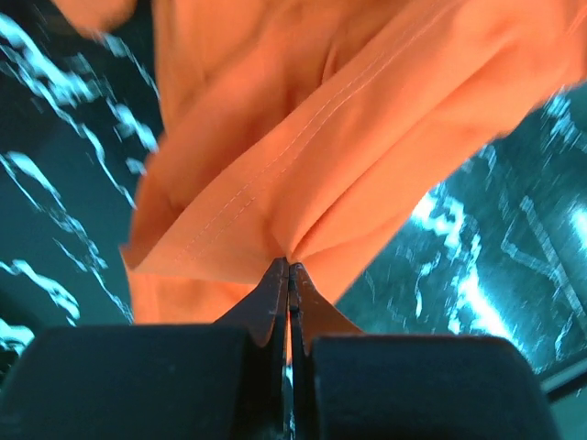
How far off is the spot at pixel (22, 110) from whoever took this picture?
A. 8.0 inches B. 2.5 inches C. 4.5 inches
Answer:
A
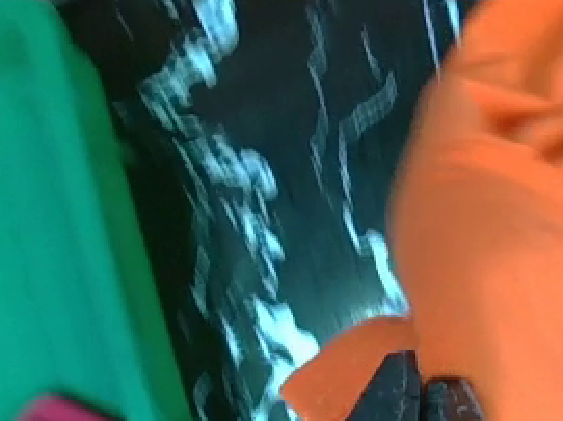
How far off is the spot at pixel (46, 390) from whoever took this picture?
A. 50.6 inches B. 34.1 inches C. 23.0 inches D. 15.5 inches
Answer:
D
